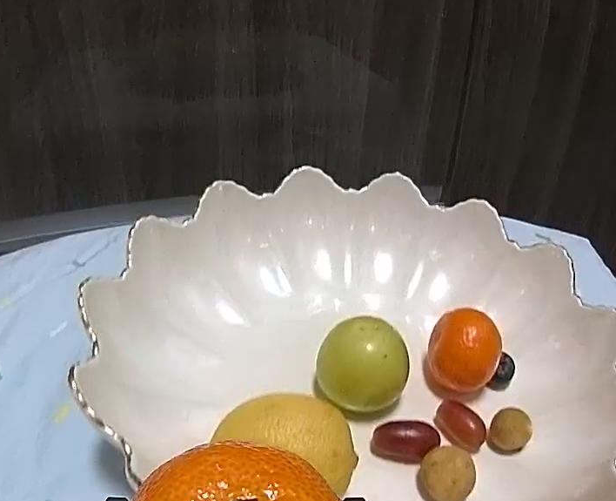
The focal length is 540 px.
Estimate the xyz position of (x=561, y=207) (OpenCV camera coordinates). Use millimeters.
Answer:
(362, -77, 708)

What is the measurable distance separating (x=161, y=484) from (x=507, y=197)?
26.25 inches

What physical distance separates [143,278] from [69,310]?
0.083 meters

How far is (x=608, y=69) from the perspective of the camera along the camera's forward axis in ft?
1.959

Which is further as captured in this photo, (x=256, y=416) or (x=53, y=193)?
(x=53, y=193)

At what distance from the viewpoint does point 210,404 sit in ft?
0.868

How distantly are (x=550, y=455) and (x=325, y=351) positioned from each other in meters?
0.129

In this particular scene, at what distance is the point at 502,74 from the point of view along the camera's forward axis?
1.890 feet

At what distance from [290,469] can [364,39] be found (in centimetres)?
50.6

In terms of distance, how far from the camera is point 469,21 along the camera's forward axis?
533 millimetres

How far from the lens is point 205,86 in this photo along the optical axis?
50.8cm

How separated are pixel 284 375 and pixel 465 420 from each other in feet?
0.335

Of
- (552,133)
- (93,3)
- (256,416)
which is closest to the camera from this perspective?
(256,416)

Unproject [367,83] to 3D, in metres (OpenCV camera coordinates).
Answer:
(0.066, -0.179, 0.550)

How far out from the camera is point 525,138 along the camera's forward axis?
2.071 ft

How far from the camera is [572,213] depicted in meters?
0.718

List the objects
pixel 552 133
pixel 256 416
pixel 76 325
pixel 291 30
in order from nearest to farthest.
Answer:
pixel 256 416 < pixel 76 325 < pixel 291 30 < pixel 552 133

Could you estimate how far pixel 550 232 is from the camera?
0.454 metres

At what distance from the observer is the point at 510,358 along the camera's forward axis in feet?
0.959

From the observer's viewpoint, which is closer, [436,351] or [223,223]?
[436,351]

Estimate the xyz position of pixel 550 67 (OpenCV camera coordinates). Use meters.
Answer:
(0.296, -0.235, 0.582)

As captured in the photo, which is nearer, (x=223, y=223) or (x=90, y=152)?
(x=223, y=223)

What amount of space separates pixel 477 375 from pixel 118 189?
41.6cm
